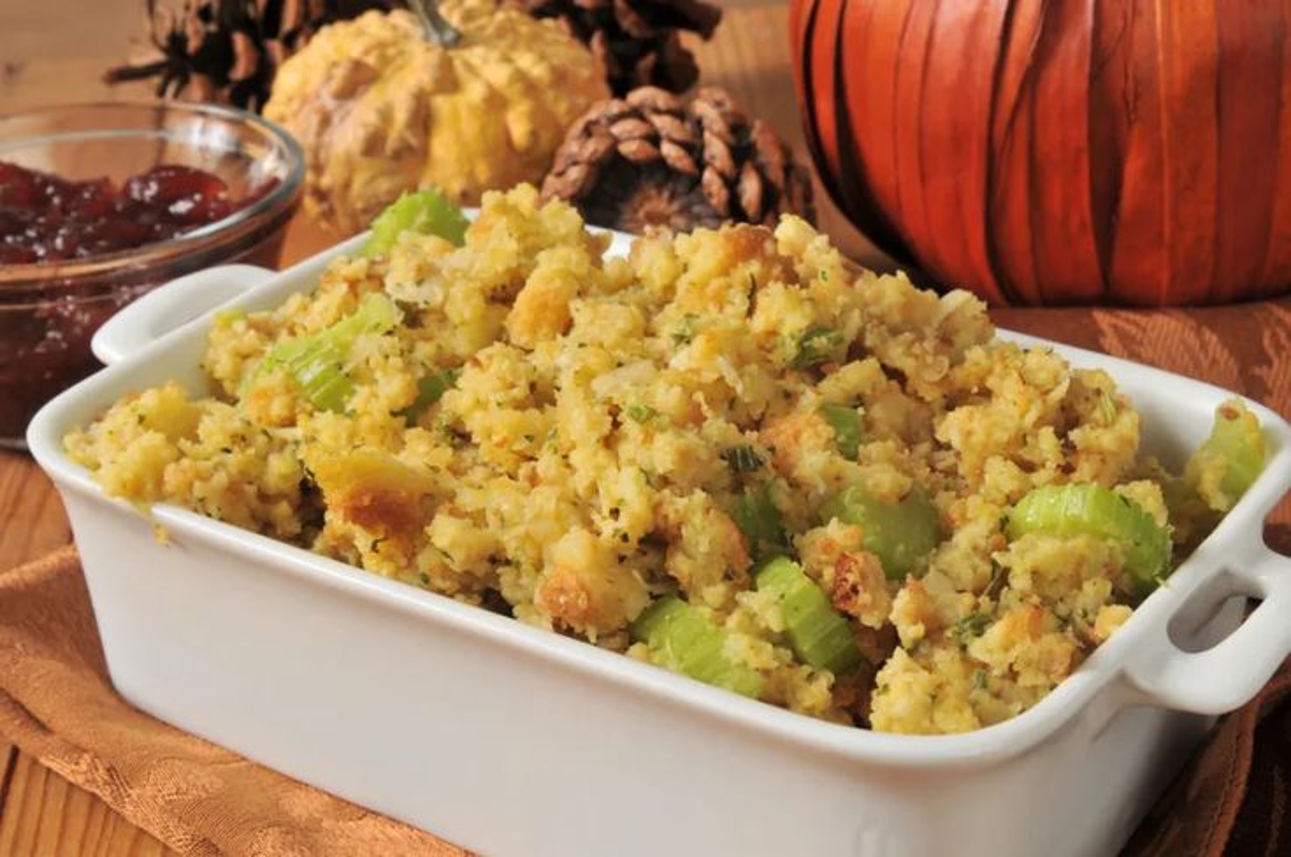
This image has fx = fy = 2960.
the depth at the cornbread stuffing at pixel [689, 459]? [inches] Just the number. 16.9
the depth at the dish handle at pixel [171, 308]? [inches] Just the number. 20.5
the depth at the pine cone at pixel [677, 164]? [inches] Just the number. 24.3
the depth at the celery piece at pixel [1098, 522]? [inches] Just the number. 16.8
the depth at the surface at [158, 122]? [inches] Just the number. 25.9
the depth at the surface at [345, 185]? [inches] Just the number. 25.6
